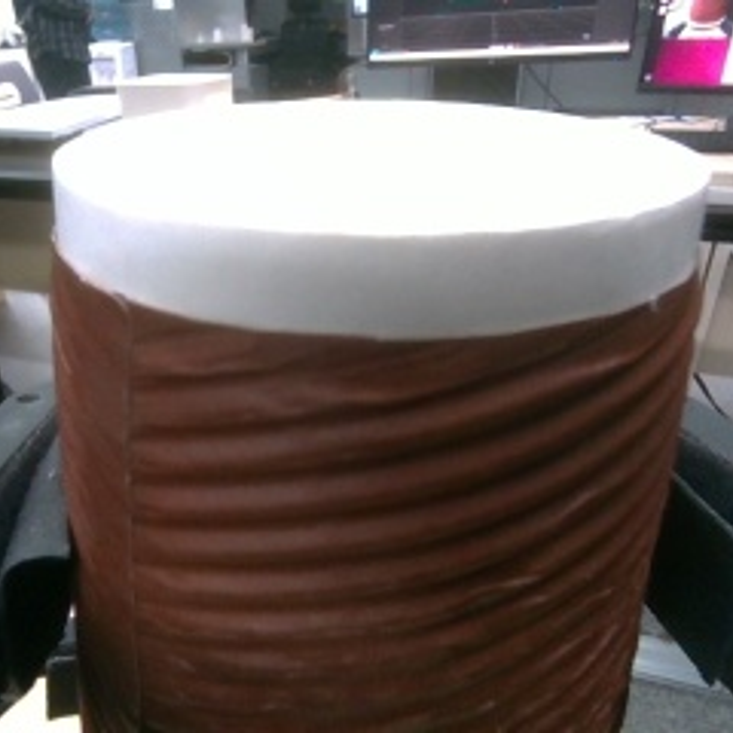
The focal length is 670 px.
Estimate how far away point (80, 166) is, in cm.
6.0
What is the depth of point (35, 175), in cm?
108.2
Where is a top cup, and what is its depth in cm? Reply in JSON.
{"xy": [374, 459], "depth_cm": 5.1}
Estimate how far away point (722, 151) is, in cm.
126.7
